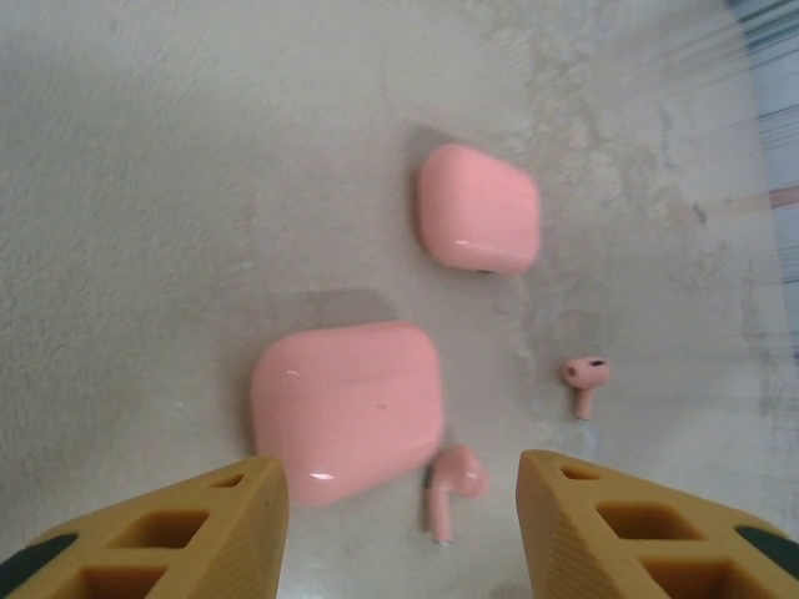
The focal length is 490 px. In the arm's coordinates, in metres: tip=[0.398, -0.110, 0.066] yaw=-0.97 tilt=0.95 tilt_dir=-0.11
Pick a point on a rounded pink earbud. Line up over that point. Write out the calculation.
Rounded pink earbud: pixel (456, 471)
Spot straight below the gripper: (311, 459)
Offset right in the picture ≈ 0.063 m
Offset up in the picture ≈ -0.009 m
Picture right, in the arm's axes = (cos(yaw), sin(yaw)) = (cos(-0.97), sin(-0.97)) = (0.565, -0.825)
Picture up, in the arm's axes = (-sin(yaw), cos(yaw)) = (0.825, 0.565)
Move = offset right × picture right + offset up × picture up = 0.063 × (0.565, -0.825) + (-0.009) × (0.825, 0.565) = (0.028, -0.057) m
Target = tip + move = (0.398, -0.110) + (0.028, -0.057) = (0.426, -0.167) m
Length of the move = √(0.028² + (-0.057)²) = 0.064 m
Lined up already (within 0.02 m)? 0.064 ≥ 0.02, so no
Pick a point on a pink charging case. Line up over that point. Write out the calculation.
Pink charging case: pixel (347, 406)
Spot straight below the gripper: (311, 459)
Offset right in the picture ≈ 0.009 m
Offset up in the picture ≈ 0.012 m
Picture right, in the arm's axes = (cos(yaw), sin(yaw)) = (cos(-0.97), sin(-0.97)) = (0.565, -0.825)
Picture up, in the arm's axes = (-sin(yaw), cos(yaw)) = (0.825, 0.565)
Move = offset right × picture right + offset up × picture up = 0.009 × (0.565, -0.825) + 0.012 × (0.825, 0.565) = (0.015, -0.001) m
Target = tip + move = (0.398, -0.110) + (0.015, -0.001) = (0.413, -0.111) m
Length of the move = √(0.015² + (-0.001)²) = 0.015 m
Lined up already (within 0.02 m)? 0.015 < 0.02, so yes
